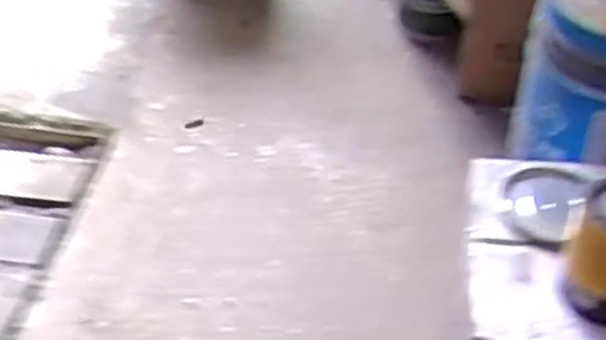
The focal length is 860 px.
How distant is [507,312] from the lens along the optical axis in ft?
3.37

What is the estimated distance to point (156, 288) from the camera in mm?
1286

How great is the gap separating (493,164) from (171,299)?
509mm

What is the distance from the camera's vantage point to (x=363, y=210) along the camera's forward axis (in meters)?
1.44

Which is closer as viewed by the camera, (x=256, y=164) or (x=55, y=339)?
(x=55, y=339)

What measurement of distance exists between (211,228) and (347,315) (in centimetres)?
27.0

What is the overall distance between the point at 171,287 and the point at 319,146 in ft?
1.36

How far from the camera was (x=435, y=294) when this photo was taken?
1.27m

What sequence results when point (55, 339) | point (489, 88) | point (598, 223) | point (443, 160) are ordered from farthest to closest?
point (489, 88), point (443, 160), point (55, 339), point (598, 223)

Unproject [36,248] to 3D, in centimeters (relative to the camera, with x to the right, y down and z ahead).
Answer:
(-41.7, 12.3, 135.1)

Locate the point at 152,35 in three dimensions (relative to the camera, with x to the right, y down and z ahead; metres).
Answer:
(-0.329, -0.295, 1.895)

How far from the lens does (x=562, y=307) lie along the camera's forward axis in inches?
40.51

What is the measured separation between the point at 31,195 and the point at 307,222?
1.500 ft

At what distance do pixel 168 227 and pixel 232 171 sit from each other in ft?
0.62

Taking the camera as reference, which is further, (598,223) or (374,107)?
(374,107)

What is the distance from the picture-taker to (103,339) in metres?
1.20

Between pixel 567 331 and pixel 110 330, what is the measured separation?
620 millimetres

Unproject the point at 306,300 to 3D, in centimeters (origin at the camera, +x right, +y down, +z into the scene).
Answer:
(0.5, 19.4, 127.9)

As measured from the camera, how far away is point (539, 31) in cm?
129.0

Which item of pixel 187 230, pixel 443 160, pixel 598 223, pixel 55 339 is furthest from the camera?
pixel 443 160

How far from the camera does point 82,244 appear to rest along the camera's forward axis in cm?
135.0

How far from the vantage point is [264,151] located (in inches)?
61.00

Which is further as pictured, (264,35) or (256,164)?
(264,35)
